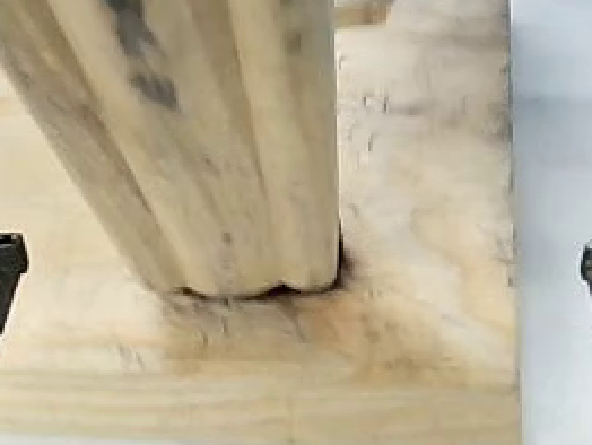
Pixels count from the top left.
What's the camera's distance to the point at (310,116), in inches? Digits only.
3.9
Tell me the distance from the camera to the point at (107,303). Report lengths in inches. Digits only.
5.4
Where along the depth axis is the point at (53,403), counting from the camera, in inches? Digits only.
5.5
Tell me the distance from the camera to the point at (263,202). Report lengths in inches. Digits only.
4.3
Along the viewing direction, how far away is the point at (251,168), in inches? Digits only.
4.1
